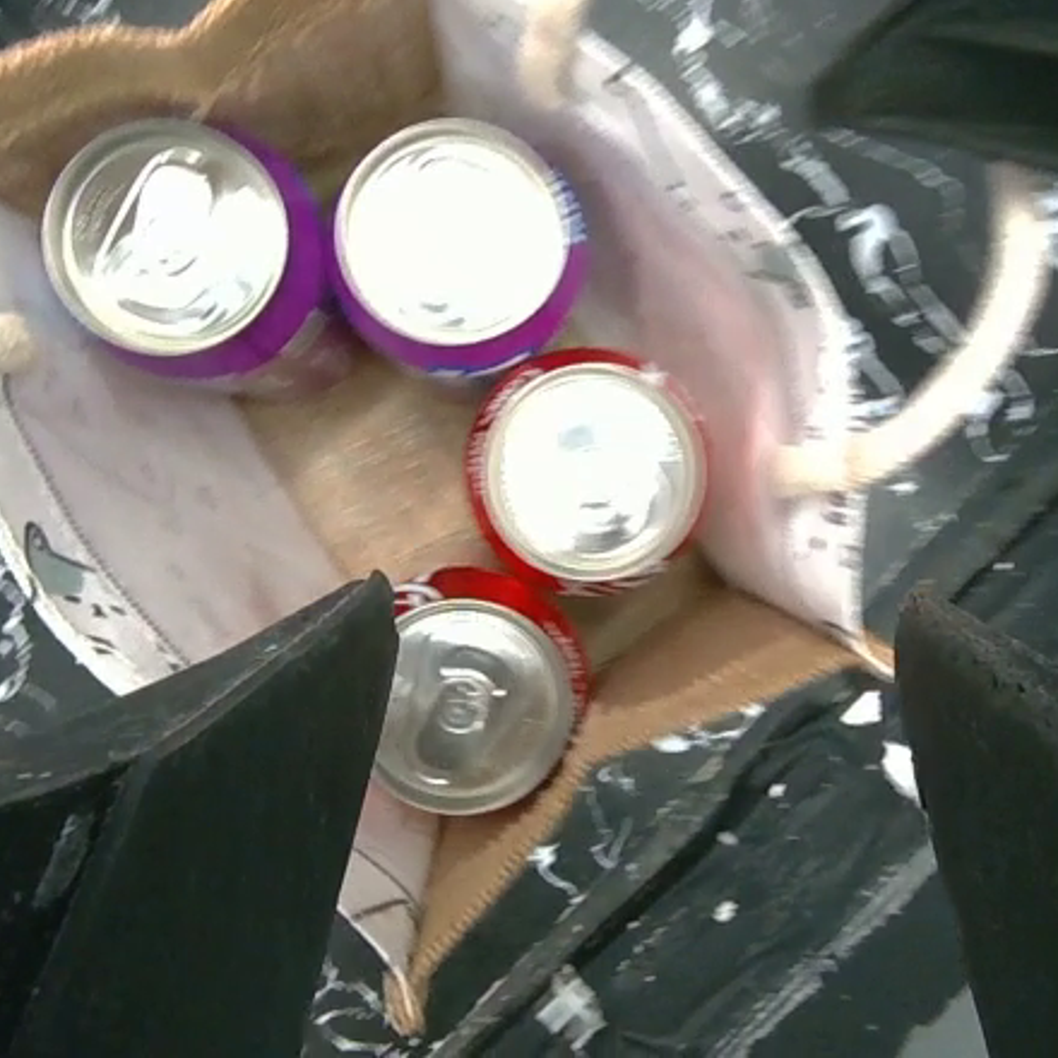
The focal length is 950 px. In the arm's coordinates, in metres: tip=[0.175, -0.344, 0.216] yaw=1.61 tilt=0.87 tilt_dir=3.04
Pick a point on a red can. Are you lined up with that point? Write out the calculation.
Red can: at (585, 455)
Spot straight below the gripper: (591, 559)
Offset right in the picture ≈ -0.002 m
Offset up in the picture ≈ 0.025 m
Picture right, in the arm's axes = (cos(yaw), sin(yaw)) = (cos(1.61), sin(1.61)) = (-0.039, 0.999)
Picture up, in the arm's axes = (-sin(yaw), cos(yaw)) = (-0.999, -0.039)
Move = offset right · picture right + offset up · picture up = -0.002 · (-0.039, 0.999) + 0.025 · (-0.999, -0.039) = (-0.025, -0.003) m
Goal = tip + move = (0.175, -0.344) + (-0.025, -0.003) = (0.150, -0.347) m
Distance to move = √((-0.025)² + (-0.003)²) = 0.025 m
Lined up (within 0.02 m)? 0.025 ≥ 0.02, so no
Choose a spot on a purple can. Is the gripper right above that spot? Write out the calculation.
Purple can: at (183, 234)
Spot straight below the gripper: (591, 559)
Offset right in the picture ≈ -0.095 m
Offset up in the picture ≈ 0.077 m
Picture right, in the arm's axes = (cos(yaw), sin(yaw)) = (cos(1.61), sin(1.61)) = (-0.039, 0.999)
Picture up, in the arm's axes = (-sin(yaw), cos(yaw)) = (-0.999, -0.039)
Move = offset right · picture right + offset up · picture up = -0.095 · (-0.039, 0.999) + 0.077 · (-0.999, -0.039) = (-0.073, -0.098) m
Goal = tip + move = (0.175, -0.344) + (-0.073, -0.098) = (0.102, -0.442) m
Distance to move = √((-0.073)² + (-0.098)²) = 0.122 m
Lined up (within 0.02 m)? 0.122 ≥ 0.02, so no
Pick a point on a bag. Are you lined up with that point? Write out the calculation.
Bag: at (164, 518)
Spot straight below the gripper: (591, 559)
Offset right in the picture ≈ -0.111 m
Offset up in the picture ≈ 0.009 m
Picture right, in the arm's axes = (cos(yaw), sin(yaw)) = (cos(1.61), sin(1.61)) = (-0.039, 0.999)
Picture up, in the arm's axes = (-sin(yaw), cos(yaw)) = (-0.999, -0.039)
Move = offset right · picture right + offset up · picture up = -0.111 · (-0.039, 0.999) + 0.009 · (-0.999, -0.039) = (-0.005, -0.111) m
Goal = tip + move = (0.175, -0.344) + (-0.005, -0.111) = (0.170, -0.455) m
Distance to move = √((-0.005)² + (-0.111)²) = 0.111 m
Lined up (within 0.02 m)? 0.111 ≥ 0.02, so no
